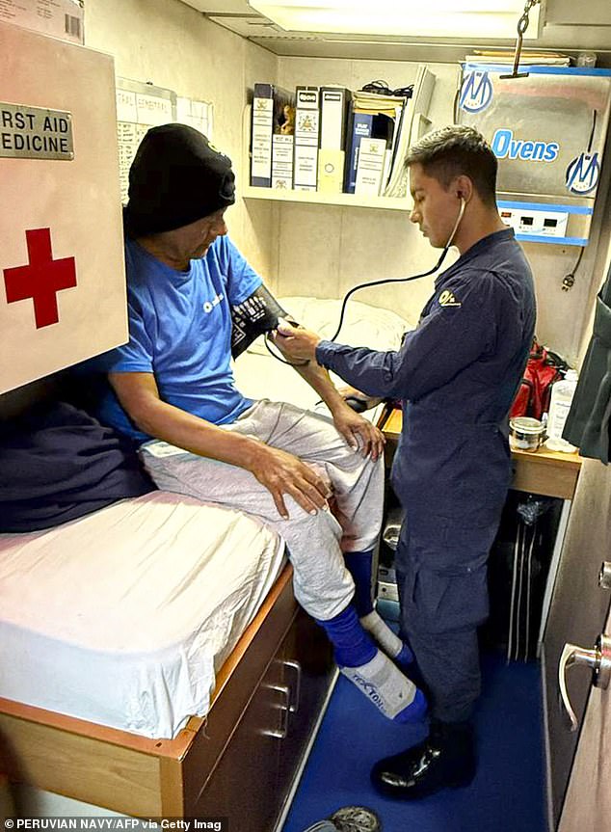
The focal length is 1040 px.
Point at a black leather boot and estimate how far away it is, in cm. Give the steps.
Location: (429, 764)
Edge pixels: (377, 789), (473, 741)
Apparent size = √((473 - 377)² + (789 - 741)²) = 107 px
Real size ≈ 23.6 cm
Depth = focal length × real size / apparent size = 1040 × 23.6 / 107 = 229.4 cm
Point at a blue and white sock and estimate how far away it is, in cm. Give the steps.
Location: (368, 611)
Edge pixels: (348, 551), (402, 666)
Apparent size = √((402 - 348)² + (666 - 551)²) = 127 px
Real size ≈ 28.1 cm
Depth = focal length × real size / apparent size = 1040 × 28.1 / 127 = 230.1 cm
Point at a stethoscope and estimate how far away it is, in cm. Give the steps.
Location: (383, 282)
Edge pixels: (278, 360), (465, 205)
Apparent size = √((465 - 278)² + (360 - 205)²) = 243 px
Real size ≈ 51.8 cm
Depth = focal length × real size / apparent size = 1040 × 51.8 / 243 = 221.7 cm
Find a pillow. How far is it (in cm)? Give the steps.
Location: (352, 328)
Edge pixels: (253, 341), (411, 328)
Apparent size = √((411 - 253)² + (341 - 328)²) = 159 px
Real size ≈ 46.1 cm
Depth = focal length × real size / apparent size = 1040 × 46.1 / 159 = 301.5 cm
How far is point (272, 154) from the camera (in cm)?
282.5
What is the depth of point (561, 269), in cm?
286.1
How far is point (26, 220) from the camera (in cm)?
160.1
